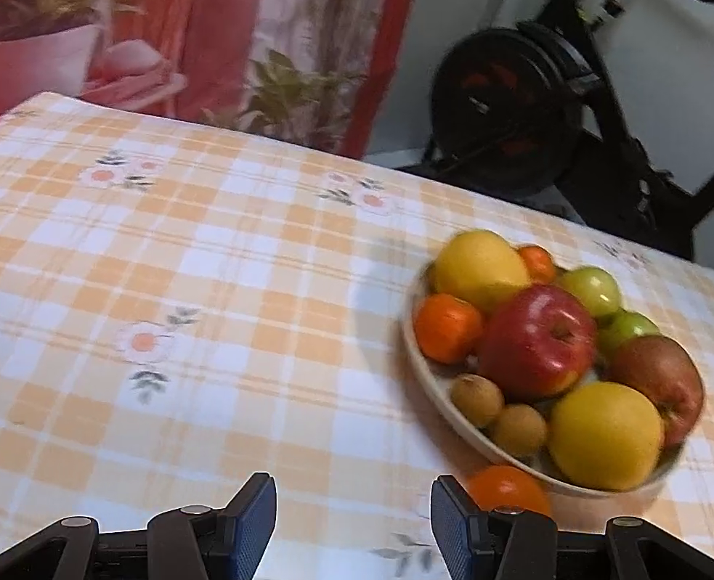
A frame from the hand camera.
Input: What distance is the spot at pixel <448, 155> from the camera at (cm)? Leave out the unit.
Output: 153.4
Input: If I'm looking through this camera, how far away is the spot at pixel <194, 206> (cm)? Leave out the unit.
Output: 37.1
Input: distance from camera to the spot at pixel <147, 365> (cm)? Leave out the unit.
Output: 25.7
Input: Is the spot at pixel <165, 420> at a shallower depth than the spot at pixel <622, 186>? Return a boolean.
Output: true
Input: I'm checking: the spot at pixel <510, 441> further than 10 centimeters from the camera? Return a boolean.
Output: true
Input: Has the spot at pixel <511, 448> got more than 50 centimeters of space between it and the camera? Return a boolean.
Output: false
